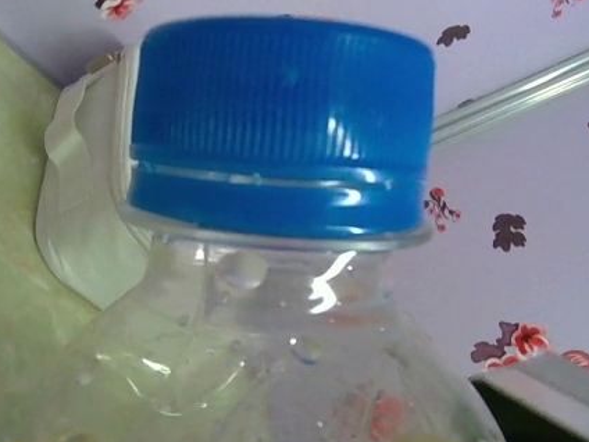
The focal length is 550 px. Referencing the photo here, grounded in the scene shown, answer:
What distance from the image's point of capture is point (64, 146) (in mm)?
430

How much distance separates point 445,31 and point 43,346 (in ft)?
1.952

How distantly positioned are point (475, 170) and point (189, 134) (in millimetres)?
815

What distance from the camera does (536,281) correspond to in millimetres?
754

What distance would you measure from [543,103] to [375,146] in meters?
0.852

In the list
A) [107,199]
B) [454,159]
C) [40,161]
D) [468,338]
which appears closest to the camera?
[107,199]

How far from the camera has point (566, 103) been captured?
83.1cm

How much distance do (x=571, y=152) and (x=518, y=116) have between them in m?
0.092

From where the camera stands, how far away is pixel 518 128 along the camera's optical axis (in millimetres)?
842

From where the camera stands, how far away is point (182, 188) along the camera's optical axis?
80 millimetres

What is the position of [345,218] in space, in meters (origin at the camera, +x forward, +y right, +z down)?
(0.081, 0.007, 0.000)

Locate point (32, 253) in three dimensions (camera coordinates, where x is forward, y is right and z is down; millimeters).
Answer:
(404, -203, 25)

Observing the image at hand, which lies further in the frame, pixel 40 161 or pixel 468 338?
pixel 468 338

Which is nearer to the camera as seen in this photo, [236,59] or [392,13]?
[236,59]

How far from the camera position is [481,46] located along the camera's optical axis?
0.752 m

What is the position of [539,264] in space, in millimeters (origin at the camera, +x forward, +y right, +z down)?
(762, 326, 60)

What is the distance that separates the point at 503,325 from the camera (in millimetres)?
746

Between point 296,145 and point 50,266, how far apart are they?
391 millimetres

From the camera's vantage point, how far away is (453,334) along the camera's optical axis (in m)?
0.761

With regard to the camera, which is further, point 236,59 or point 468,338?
point 468,338

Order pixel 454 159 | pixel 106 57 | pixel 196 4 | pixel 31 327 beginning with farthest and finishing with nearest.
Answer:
pixel 454 159 > pixel 196 4 > pixel 106 57 > pixel 31 327

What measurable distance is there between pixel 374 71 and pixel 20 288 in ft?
1.209

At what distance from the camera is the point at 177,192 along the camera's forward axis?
80 mm
